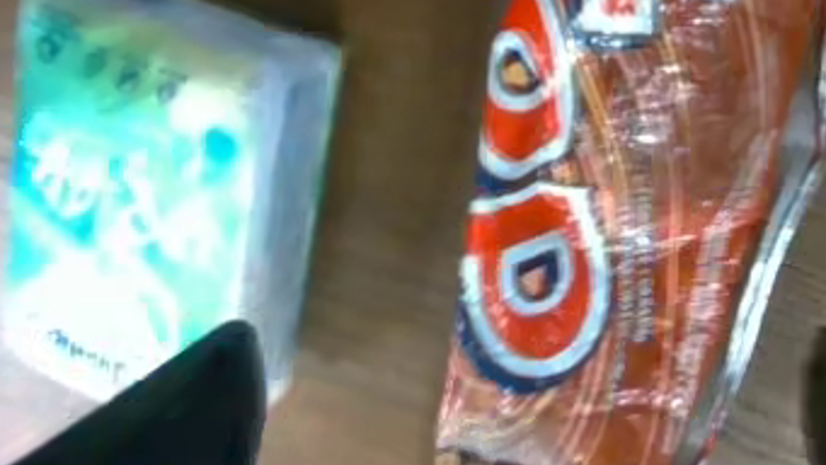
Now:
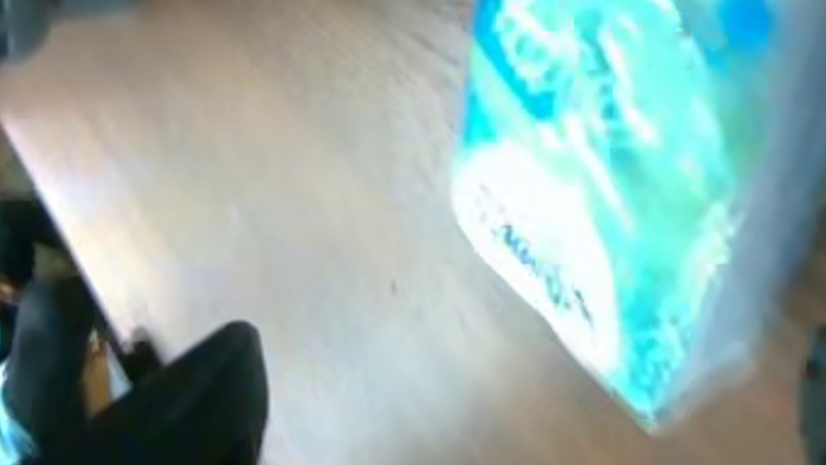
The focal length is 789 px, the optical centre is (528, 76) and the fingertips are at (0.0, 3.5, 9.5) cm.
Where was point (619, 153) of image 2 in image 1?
[154, 256]
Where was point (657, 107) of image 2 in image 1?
[176, 219]
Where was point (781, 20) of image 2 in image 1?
[246, 148]
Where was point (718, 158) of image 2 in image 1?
[225, 248]
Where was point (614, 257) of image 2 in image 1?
[162, 332]
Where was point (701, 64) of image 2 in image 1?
[199, 184]
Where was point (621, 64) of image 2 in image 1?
[144, 193]
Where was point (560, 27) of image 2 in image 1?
[93, 174]
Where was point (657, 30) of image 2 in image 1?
[166, 166]
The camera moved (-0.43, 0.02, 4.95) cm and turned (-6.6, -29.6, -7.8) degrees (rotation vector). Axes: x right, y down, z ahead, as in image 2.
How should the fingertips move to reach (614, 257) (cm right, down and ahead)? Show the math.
In image 1: (162, 332)
Lens distortion: small
Corrected for the turn = (162, 332) rotated by (6.6, 29.6, 7.8) degrees = (575, 195)
Parallax in y = 195 − 257 = -62 px
Pixels from centre = 195 − 76 = 119 px
Depth = (focal length × move down − pixels from centre × move ahead) ÷ parallax = (789 × 0.02 − 119 × 4.95) ÷ (-62) = (15.78 − 589.05) ÷ (-62) = -573.27 ÷ (-62) = 9.2 cm
Right of the camera = (x − centre x) × depth ÷ focal length = (614 − 528) × 9.2 ÷ 789 = 1.0 cm
Down from the camera = (y − centre y) × depth ÷ focal length = (257 − 76) × 9.2 ÷ 789 = 2.1 cm
Offset = (right, down, depth) − fingertips = (1.0, 2.1, 9.2) − (0.0, 3.5, 9.5) = (1.0, -1.4, -0.3) cm
Between the fingers? maybe
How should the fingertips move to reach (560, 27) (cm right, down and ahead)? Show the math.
In image 1: (93, 174)
Lens distortion: small, but the shift is too small to rely on once the turn is undone
Estimated depth ≈ 9.8 cm
Right of the camera = (x − centre x) × depth ÷ focal length = (560 − 528) × 9.8 ÷ 789 = 0.4 cm
Down from the camera = (y − centre y) × depth ÷ focal length = (27 − 76) × 9.8 ÷ 789 = -0.6 cm
Offset = (right, down, depth) − fingertips = (0.4, -0.6, 9.8) − (0.0, 3.5, 9.5) = (0.4, -4.1, 0.3) cm
Between the fingers? no
